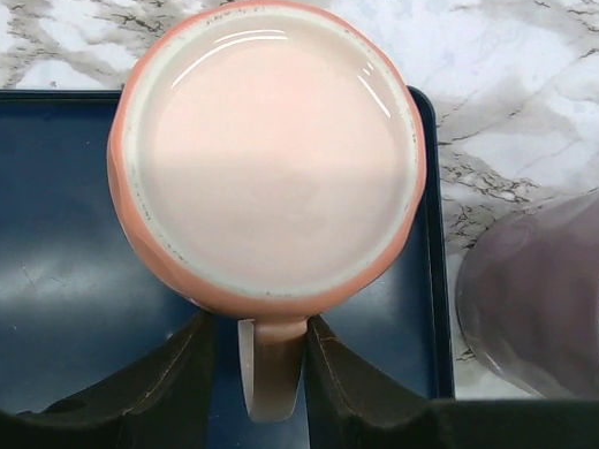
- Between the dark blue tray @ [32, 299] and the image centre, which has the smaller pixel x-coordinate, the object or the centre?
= the object
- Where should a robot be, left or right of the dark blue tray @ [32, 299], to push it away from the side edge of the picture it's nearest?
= left
